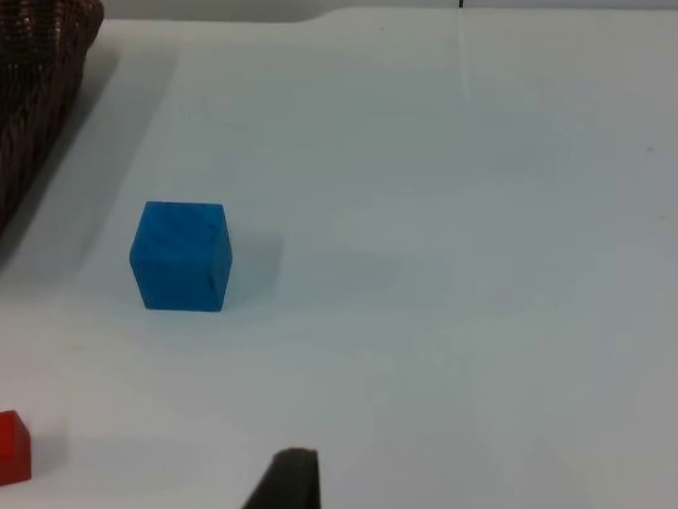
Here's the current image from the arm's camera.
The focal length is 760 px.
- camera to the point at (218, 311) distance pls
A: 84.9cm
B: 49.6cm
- B
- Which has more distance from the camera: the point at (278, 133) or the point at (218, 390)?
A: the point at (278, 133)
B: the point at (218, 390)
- A
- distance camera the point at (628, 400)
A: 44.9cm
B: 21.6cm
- A
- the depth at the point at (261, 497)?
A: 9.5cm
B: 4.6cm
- A
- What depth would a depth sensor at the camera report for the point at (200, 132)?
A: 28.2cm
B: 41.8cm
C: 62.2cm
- C
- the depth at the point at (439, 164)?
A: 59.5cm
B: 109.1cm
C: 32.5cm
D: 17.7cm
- A
